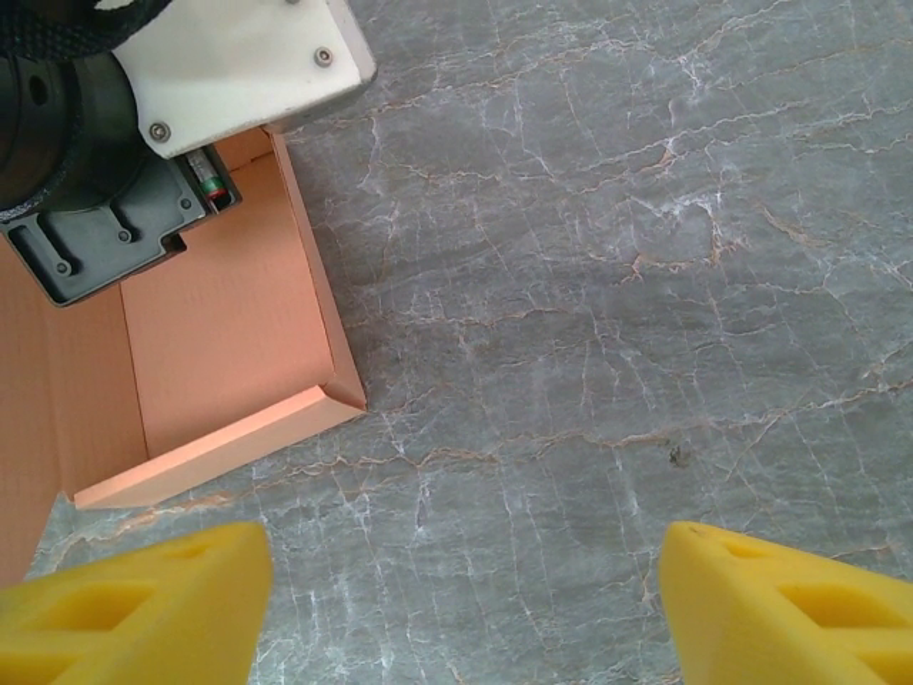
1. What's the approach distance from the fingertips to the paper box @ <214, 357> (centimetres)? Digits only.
15.1
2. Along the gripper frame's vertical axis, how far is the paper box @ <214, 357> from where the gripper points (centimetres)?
down: 4.4
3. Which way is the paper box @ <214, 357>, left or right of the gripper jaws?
left
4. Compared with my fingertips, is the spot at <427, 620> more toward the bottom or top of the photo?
bottom
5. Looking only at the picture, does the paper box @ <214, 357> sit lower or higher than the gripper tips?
higher
